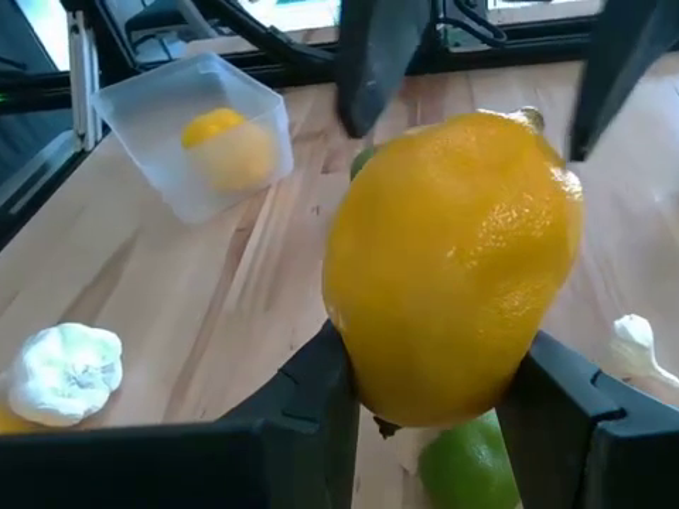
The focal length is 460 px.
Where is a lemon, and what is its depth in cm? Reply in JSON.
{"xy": [453, 287], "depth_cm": 7.5}
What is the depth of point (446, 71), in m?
0.523
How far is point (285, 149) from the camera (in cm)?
40.2
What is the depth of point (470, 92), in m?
0.483
